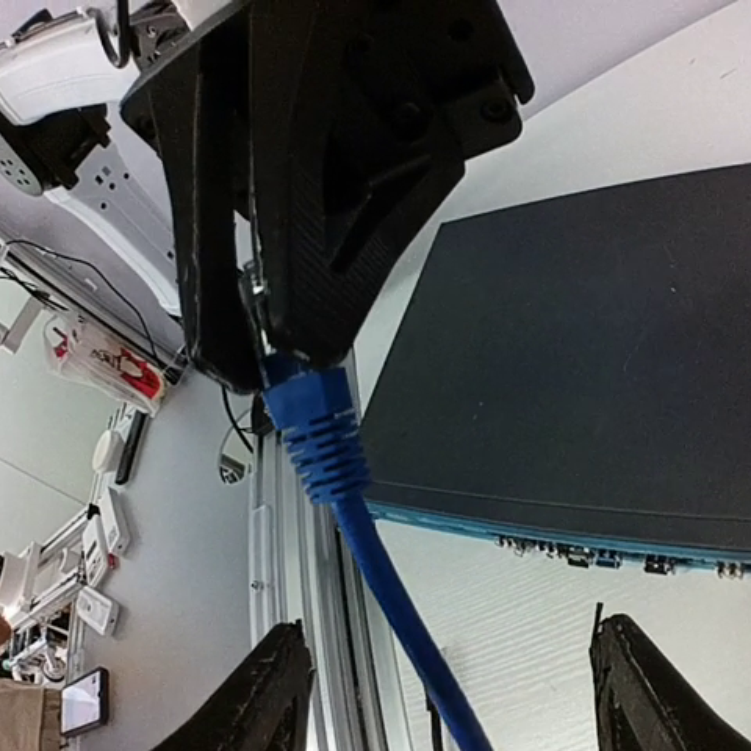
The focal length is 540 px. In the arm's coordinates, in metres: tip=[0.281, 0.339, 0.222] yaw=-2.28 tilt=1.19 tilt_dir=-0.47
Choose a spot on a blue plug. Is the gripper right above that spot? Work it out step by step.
Blue plug: pixel (310, 420)
Where the gripper would land: (448, 650)
Error right in the picture: about 0.000 m
Error up in the picture: about 0.030 m
Picture right, in the arm's axes = (cos(yaw), sin(yaw)) = (cos(-2.28), sin(-2.28)) = (-0.651, -0.759)
Picture up, in the arm's axes = (-sin(yaw), cos(yaw)) = (0.759, -0.651)
Move = error right * picture right + error up * picture up = 0.000 * (-0.651, -0.759) + 0.030 * (0.759, -0.651) = (0.023, -0.020) m
Goal = tip + move = (0.281, 0.339) + (0.023, -0.020) = (0.304, 0.319) m
Distance to move = sqrt(0.023^2 + (-0.020)^2) = 0.030 m
Lined up (within 0.02 m)? 0.030 >= 0.02, so no
